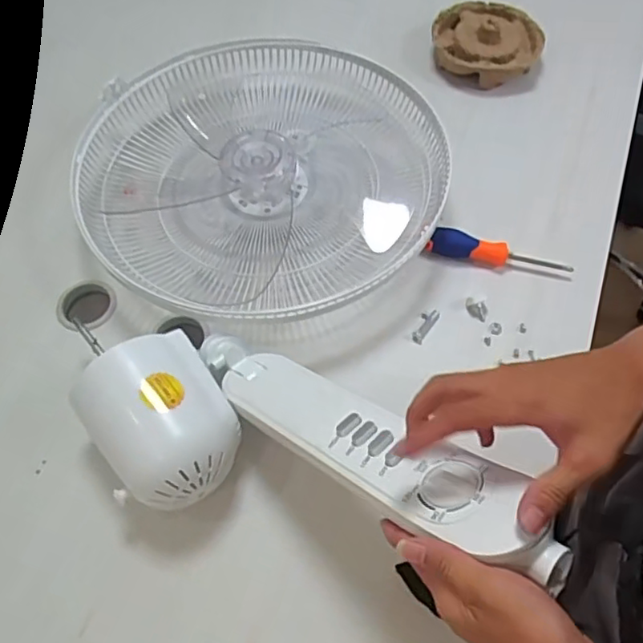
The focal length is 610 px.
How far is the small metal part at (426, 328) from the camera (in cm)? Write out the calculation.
Edge pixels: (435, 309), (413, 342)
Real size across the line of sight ≈ 4.6 cm
Apparent size = sqrt((435 - 413)^2 + (342 - 309)^2) = 40 px
Distance from the camera = focal length * real size / apparent size = 610 * 4.6 / 40 = 70.2 cm
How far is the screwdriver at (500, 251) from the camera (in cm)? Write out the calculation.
Edge pixels: (432, 234), (572, 271)
Real size across the line of sight ≈ 17.6 cm
Apparent size = sqrt((572 - 432)^2 + (271 - 234)^2) = 145 px
Distance from the camera = focal length * real size / apparent size = 610 * 17.6 / 145 = 74.0 cm
